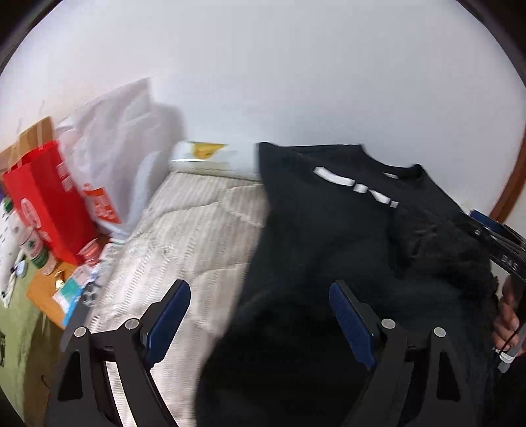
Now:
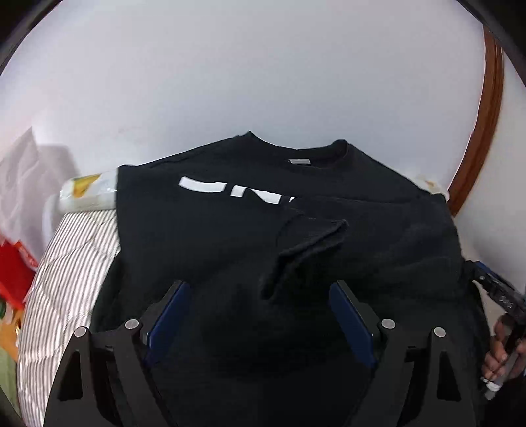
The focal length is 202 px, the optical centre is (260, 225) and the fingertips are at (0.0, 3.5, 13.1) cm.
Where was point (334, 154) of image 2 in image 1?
[412, 175]
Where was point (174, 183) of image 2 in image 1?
[309, 169]
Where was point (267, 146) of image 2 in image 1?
[370, 158]
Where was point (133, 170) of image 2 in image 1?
[278, 150]
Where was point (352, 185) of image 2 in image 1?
[426, 202]
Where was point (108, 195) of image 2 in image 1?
[239, 164]
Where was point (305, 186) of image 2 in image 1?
[398, 195]
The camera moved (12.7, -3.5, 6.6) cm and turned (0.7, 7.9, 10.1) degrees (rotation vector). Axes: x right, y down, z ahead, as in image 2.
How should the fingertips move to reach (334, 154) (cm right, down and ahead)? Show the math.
In image 1: (412, 175)
Lens distortion: too large to triangulate
Depth by eye ~ 30.8 cm
Right of the camera ~ 12.5 cm
Down from the camera ~ -12.0 cm
From the fingertips = (right, down, depth) - fingertips = (12.5, -12.0, 30.8) - (0.0, 3.5, 13.1) = (12.5, -15.5, 17.7) cm
Between the fingers? no
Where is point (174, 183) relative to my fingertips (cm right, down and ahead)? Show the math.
In image 1: (309, 169)
Lens distortion: too large to triangulate
Depth by eye ~ 21.7 cm
Right of the camera ~ -10.1 cm
Down from the camera ~ -5.0 cm
From the fingertips = (right, down, depth) - fingertips = (-10.1, -5.0, 21.7) - (0.0, 3.5, 13.1) = (-10.1, -8.5, 8.6) cm
Between the fingers? no
